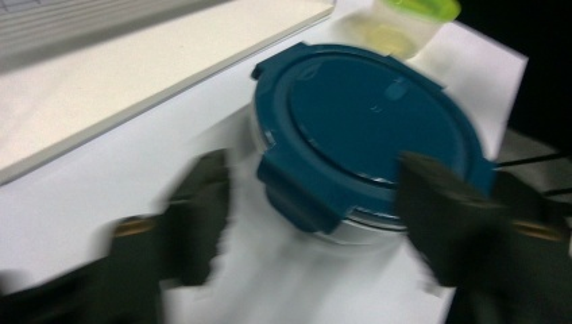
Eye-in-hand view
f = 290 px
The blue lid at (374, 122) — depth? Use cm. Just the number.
17.3
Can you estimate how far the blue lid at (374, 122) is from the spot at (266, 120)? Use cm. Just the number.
6.5
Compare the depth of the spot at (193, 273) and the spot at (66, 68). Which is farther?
spot at (66, 68)
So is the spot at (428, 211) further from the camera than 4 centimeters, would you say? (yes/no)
yes
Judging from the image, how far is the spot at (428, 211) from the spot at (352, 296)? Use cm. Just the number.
11.8
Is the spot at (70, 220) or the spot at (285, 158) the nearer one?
spot at (285, 158)
